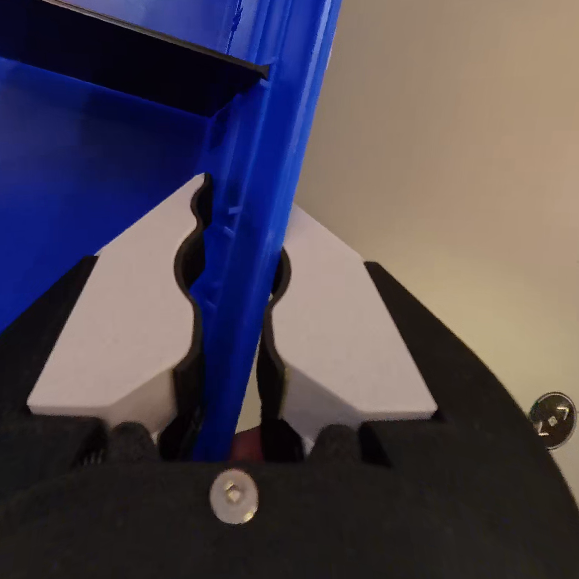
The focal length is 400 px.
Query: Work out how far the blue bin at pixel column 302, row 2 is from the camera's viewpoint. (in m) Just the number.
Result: 0.101
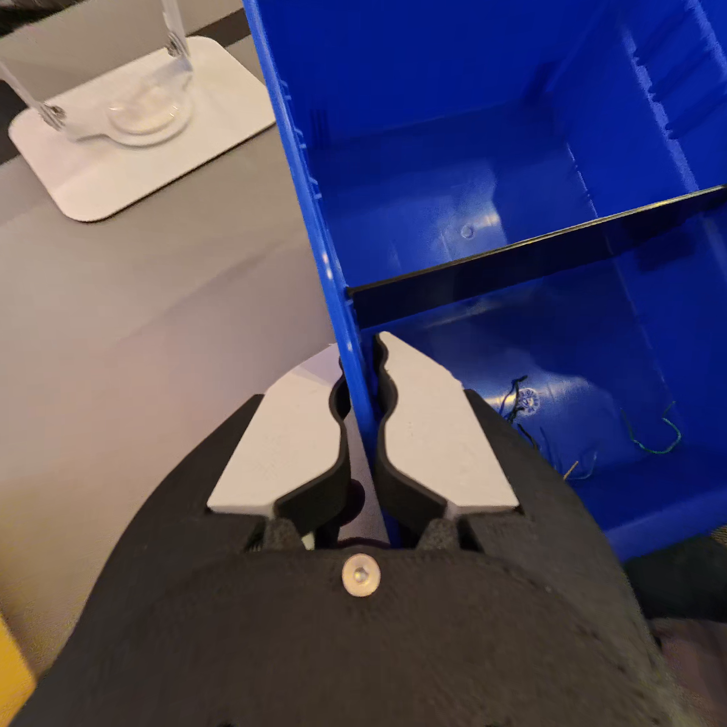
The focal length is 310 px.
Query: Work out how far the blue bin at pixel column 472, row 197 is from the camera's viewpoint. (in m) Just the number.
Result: 0.206
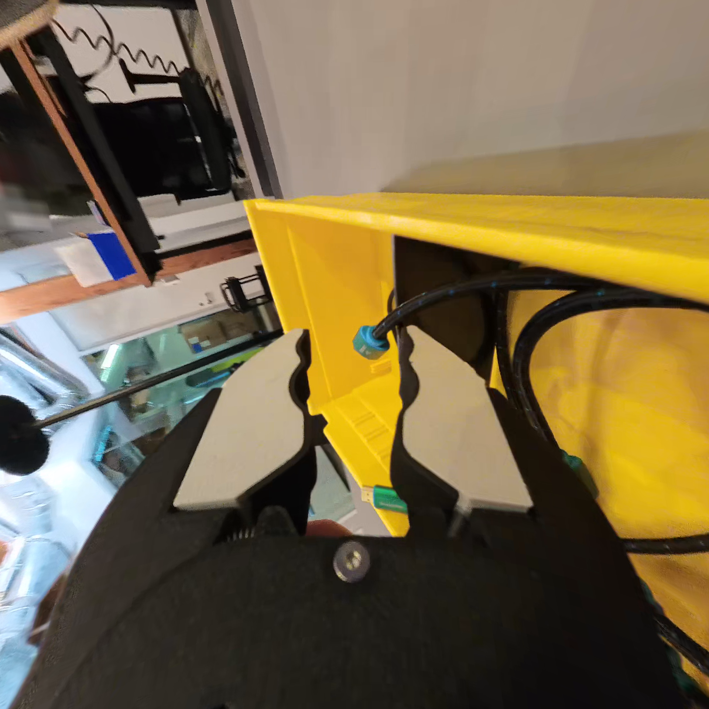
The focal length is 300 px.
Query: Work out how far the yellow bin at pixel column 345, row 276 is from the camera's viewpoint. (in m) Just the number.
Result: 0.272
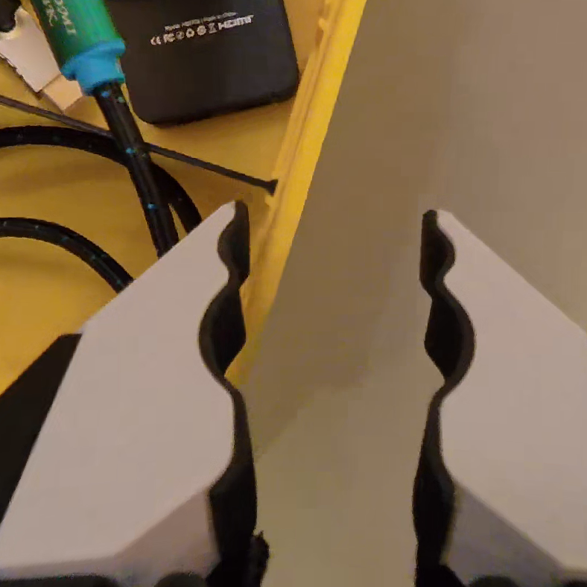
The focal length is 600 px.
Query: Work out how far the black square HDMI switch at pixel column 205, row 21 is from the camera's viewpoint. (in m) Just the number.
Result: 0.209
